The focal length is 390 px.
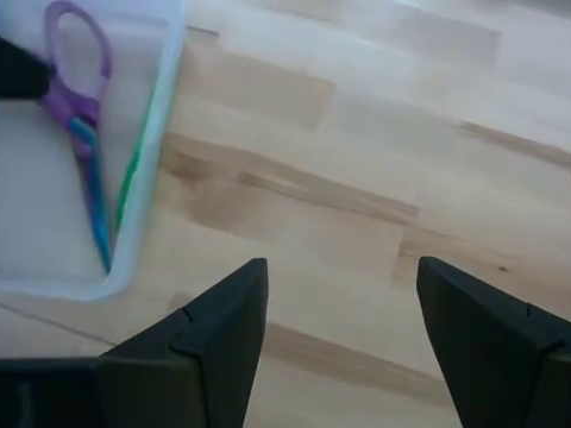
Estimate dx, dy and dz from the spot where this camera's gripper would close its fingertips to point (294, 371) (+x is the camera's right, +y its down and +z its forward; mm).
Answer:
(-14, 76, 123)

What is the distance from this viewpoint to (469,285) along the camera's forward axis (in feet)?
0.27

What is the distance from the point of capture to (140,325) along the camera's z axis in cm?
24.5

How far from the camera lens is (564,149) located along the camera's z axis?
0.26m

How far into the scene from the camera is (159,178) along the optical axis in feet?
0.89

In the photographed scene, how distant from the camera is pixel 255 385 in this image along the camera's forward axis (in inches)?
9.08

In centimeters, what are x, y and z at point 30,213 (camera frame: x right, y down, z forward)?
(-16.6, 0.0, 26.6)

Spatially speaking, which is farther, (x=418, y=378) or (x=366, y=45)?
(x=366, y=45)

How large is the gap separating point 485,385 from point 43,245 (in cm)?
27.0

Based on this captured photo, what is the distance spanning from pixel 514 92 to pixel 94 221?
0.31 meters

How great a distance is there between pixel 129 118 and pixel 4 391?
275mm

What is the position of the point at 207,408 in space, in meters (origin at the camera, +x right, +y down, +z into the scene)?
(-0.012, 0.030, 0.061)

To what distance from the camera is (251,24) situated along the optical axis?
304mm

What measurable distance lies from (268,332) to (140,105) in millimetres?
183

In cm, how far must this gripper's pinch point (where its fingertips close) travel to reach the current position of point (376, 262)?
14.4

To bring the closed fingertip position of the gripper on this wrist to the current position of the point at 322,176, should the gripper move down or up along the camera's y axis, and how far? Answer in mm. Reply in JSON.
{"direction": "up", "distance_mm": 44}

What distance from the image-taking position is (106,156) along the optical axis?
27.4cm

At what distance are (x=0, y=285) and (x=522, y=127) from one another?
1.203 ft

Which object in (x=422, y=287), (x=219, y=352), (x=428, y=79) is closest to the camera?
(x=219, y=352)

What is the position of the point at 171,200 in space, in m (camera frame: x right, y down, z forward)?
(-0.075, -0.009, 0.267)

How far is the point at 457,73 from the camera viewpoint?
0.28 meters

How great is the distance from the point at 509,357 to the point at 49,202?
0.928ft

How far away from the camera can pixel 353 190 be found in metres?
0.26

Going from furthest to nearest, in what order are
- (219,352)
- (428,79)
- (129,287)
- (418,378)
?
(428,79)
(129,287)
(418,378)
(219,352)

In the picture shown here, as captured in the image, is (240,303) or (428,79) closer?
(240,303)

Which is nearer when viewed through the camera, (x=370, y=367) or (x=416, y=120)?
(x=370, y=367)

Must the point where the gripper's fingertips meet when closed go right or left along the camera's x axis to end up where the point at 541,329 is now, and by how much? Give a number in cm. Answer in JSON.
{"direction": "right", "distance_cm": 2.4}
